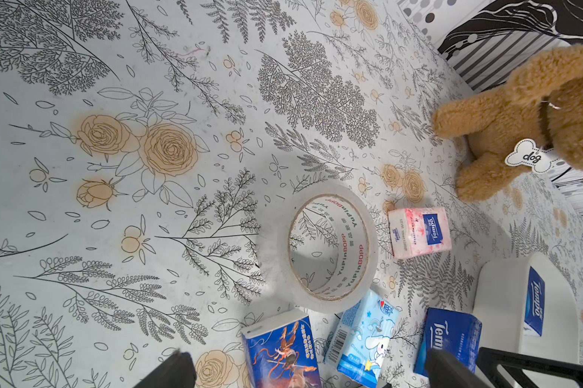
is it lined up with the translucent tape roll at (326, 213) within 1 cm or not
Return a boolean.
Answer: false
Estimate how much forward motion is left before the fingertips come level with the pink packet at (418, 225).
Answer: 18.3 cm
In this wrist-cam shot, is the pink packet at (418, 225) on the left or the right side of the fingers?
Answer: right
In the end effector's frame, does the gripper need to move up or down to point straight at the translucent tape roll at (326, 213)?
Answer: down
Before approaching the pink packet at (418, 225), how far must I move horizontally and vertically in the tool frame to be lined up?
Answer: right 12.6 cm and down 4.4 cm
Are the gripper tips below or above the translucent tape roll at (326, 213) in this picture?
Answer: below
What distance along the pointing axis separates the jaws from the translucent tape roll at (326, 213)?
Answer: 16.4 cm
